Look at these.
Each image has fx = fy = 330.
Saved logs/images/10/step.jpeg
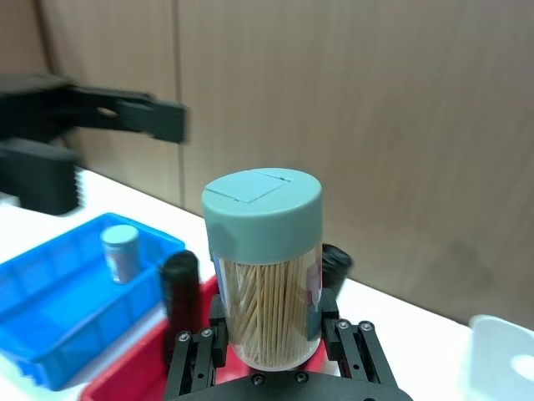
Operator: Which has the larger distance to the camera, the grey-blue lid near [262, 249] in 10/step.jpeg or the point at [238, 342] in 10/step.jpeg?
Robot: the point at [238, 342] in 10/step.jpeg
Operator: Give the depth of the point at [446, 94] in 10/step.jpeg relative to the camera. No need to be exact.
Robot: 16 in
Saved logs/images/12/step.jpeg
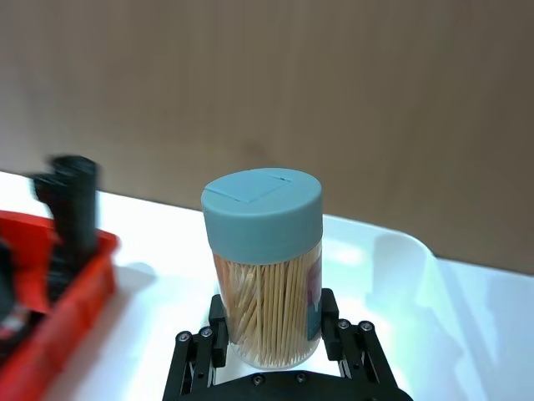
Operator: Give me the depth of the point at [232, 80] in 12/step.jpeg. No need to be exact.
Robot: 16 in
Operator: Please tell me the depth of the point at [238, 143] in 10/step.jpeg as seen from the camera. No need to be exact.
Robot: 23 in
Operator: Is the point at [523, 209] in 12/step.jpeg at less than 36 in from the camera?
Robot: yep
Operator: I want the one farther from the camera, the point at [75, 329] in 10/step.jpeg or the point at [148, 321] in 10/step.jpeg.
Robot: the point at [148, 321] in 10/step.jpeg
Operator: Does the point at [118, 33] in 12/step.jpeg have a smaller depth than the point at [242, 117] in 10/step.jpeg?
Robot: yep
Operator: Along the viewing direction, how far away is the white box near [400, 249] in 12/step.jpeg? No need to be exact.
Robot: 14 in
